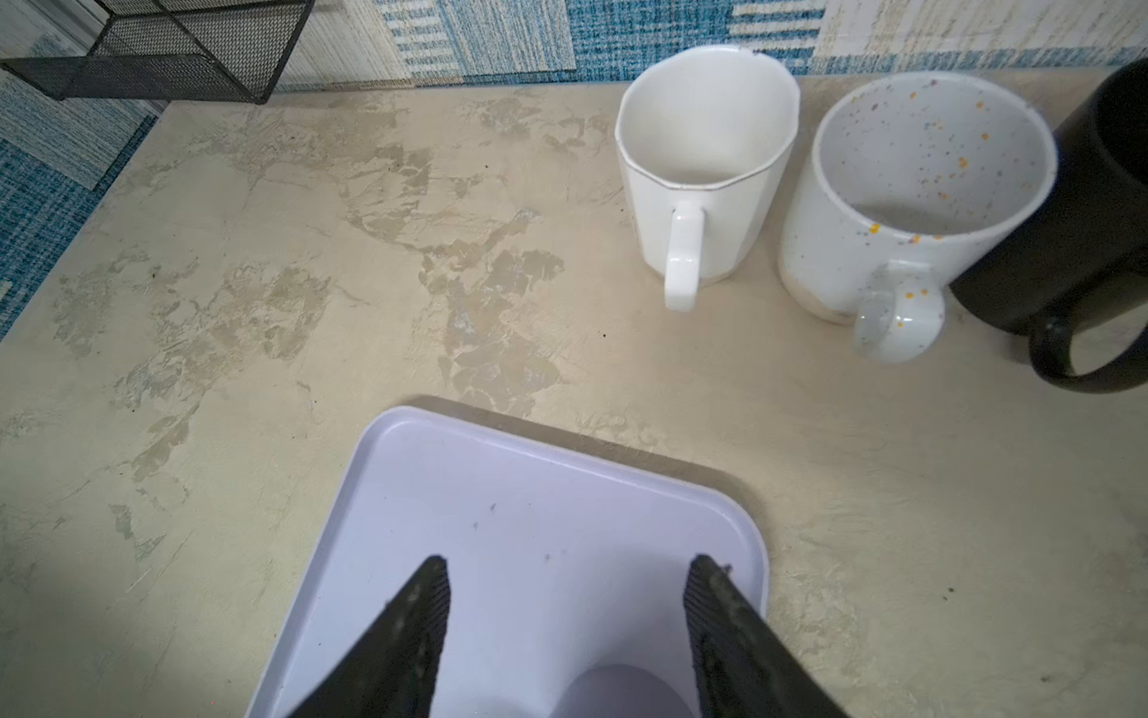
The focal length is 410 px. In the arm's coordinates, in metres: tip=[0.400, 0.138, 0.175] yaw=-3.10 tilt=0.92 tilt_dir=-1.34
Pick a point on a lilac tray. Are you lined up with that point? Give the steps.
Lilac tray: pixel (568, 537)
Going straight down, the gripper lands at: (625, 566)
Error right in the picture ≈ -0.033 m
Error up in the picture ≈ 0.015 m
Picture right, in the arm's axes = (cos(yaw), sin(yaw)) = (cos(-3.10), sin(-3.10)) = (-0.999, -0.042)
Picture up, in the arm's axes = (-sin(yaw), cos(yaw)) = (0.042, -0.999)
Move = error right × picture right + error up × picture up = -0.033 × (-0.999, -0.042) + 0.015 × (0.042, -0.999) = (0.034, -0.014) m
Goal = tip + move = (0.400, 0.138) + (0.034, -0.014) = (0.434, 0.124) m
Length of the move = √(0.034² + (-0.014)²) = 0.037 m
Lined up (within 0.02 m)? 0.037 ≥ 0.02, so no
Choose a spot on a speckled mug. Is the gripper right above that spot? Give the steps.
Speckled mug: pixel (930, 166)
Going straight down, the gripper lands at: (625, 566)
Error right in the picture ≈ 0.182 m
Error up in the picture ≈ 0.184 m
Picture right, in the arm's axes = (cos(yaw), sin(yaw)) = (cos(-3.10), sin(-3.10)) = (-0.999, -0.042)
Picture up, in the arm's axes = (-sin(yaw), cos(yaw)) = (0.042, -0.999)
Move = error right × picture right + error up × picture up = 0.182 × (-0.999, -0.042) + 0.184 × (0.042, -0.999) = (-0.174, -0.191) m
Goal = tip + move = (0.400, 0.138) + (-0.174, -0.191) = (0.226, -0.053) m
Length of the move = √((-0.174)² + (-0.191)²) = 0.258 m
Lined up (within 0.02 m)? 0.258 ≥ 0.02, so no
